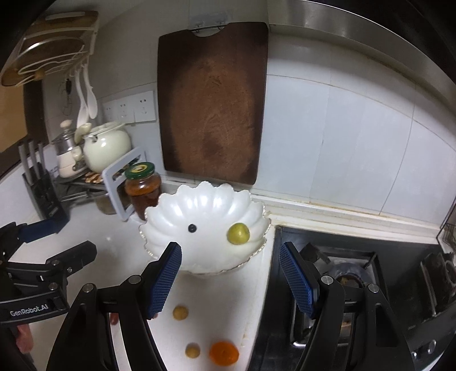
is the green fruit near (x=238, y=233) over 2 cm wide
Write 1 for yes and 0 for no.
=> 1
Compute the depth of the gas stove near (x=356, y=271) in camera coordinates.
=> 25.8 cm
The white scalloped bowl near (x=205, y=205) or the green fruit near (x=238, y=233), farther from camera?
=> the white scalloped bowl
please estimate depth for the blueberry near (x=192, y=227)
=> 40.8 cm
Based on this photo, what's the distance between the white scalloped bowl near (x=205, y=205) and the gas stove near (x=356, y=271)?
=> 40.6 cm
